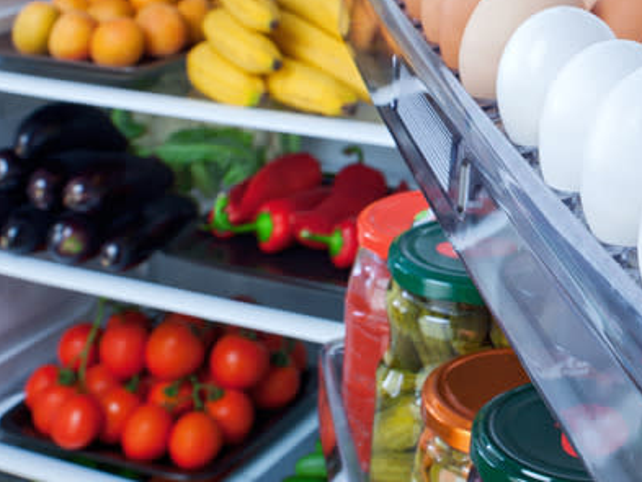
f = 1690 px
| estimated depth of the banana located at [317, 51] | 1.59 meters |
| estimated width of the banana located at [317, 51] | 0.03 meters |
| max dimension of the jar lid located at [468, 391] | 0.06 meters |
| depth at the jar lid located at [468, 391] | 0.93 meters |
